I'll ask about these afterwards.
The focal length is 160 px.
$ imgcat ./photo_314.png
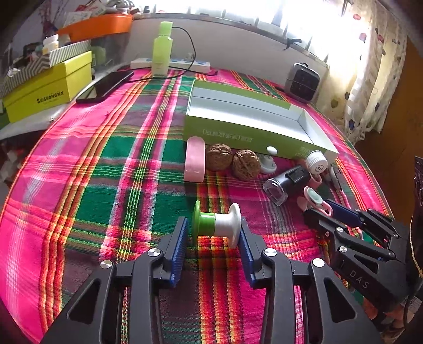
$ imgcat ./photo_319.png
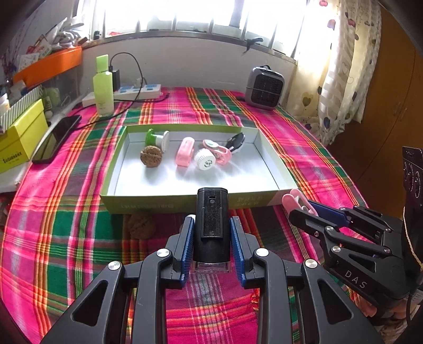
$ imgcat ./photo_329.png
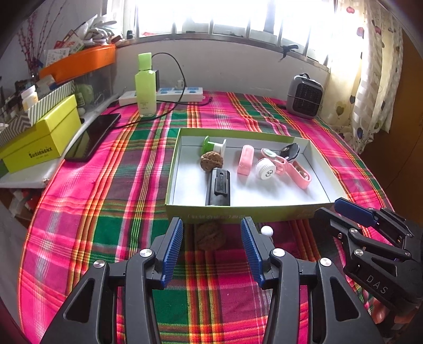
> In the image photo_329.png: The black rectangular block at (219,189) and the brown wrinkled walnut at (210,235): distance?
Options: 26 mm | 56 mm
56 mm
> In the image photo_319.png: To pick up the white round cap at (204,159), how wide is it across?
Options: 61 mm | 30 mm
30 mm
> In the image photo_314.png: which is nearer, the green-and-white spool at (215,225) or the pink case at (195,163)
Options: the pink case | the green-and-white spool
the green-and-white spool
